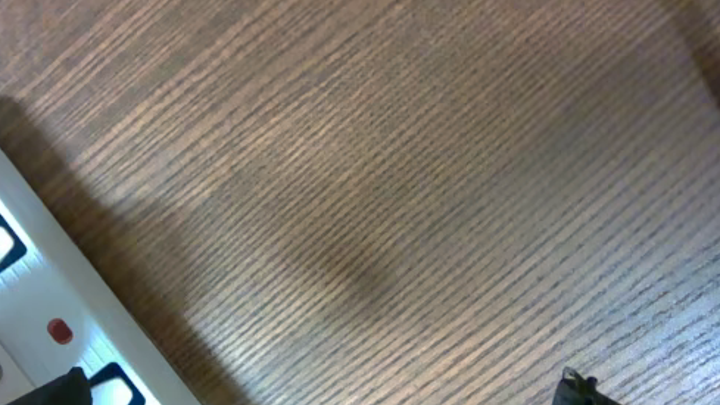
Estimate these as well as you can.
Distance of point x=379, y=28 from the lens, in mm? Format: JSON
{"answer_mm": 142}

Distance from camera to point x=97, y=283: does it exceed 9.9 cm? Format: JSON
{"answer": true}

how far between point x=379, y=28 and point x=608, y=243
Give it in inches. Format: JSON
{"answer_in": 4}

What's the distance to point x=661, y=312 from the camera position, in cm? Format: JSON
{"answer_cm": 14}

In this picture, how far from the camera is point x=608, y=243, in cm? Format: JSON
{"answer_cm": 14}

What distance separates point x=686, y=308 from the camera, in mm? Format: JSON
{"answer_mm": 141}

